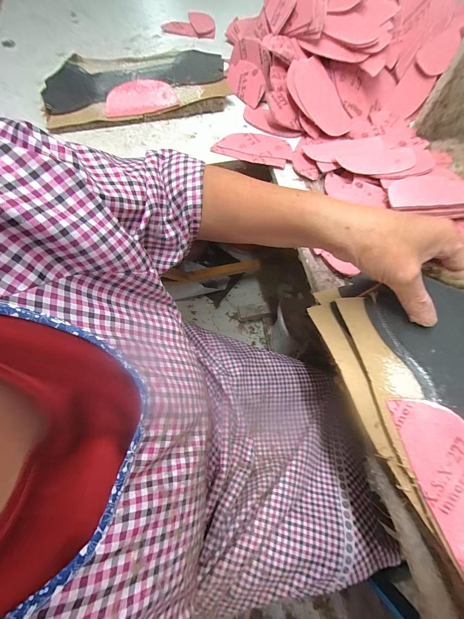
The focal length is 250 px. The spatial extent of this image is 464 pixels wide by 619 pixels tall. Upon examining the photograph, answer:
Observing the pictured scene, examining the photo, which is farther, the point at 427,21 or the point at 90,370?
the point at 427,21

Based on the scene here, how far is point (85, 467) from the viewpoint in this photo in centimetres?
18.4

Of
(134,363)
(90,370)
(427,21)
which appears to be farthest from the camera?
(427,21)

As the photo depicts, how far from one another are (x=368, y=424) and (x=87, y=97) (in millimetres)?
716

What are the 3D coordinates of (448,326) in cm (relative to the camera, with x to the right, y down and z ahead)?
(19.1, 1.5, 22.1)

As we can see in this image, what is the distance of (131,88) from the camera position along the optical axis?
1.553ft

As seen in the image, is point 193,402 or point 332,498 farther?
point 332,498

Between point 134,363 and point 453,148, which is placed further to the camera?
point 453,148

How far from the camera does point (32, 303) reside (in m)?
0.177

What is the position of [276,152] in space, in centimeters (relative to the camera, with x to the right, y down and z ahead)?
(8.2, -28.7, 45.6)

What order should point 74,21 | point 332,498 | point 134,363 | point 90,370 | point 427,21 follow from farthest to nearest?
point 74,21 → point 427,21 → point 332,498 → point 134,363 → point 90,370

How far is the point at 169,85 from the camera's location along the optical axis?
0.482m

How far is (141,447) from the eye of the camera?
0.660 ft

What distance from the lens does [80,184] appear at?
0.185m

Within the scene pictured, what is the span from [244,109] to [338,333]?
50.7cm

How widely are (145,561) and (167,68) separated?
720 millimetres

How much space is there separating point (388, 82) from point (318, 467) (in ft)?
2.386

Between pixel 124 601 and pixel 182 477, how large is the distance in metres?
0.077

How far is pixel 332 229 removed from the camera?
0.700 ft

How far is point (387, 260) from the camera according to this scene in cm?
20.3

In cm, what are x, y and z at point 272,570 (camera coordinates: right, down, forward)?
(5.8, 37.0, 35.5)

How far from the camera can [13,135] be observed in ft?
0.576

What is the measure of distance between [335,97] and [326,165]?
0.162 m
